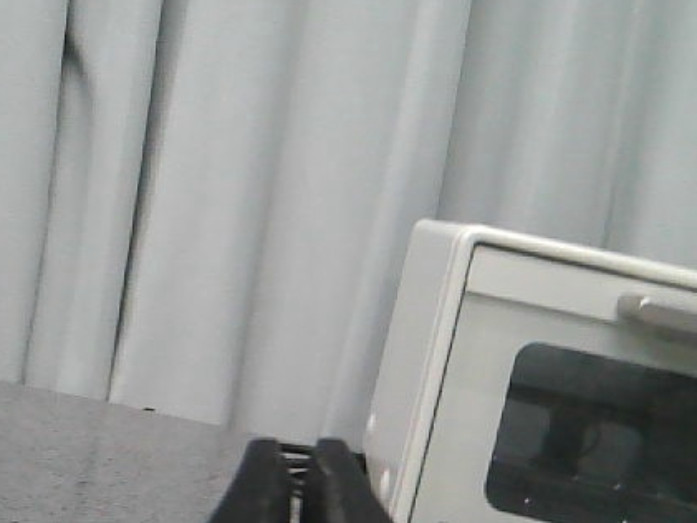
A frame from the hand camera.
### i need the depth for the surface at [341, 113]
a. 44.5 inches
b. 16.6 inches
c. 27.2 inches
c. 27.2 inches

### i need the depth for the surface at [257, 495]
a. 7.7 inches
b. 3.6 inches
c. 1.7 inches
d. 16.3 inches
b. 3.6 inches

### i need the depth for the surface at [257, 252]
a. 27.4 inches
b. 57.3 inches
a. 27.4 inches

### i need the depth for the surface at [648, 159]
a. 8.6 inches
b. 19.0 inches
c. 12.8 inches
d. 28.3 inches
d. 28.3 inches

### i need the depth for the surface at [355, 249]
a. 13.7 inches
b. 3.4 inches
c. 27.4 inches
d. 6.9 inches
c. 27.4 inches

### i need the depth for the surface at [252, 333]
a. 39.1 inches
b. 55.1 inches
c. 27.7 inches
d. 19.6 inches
c. 27.7 inches

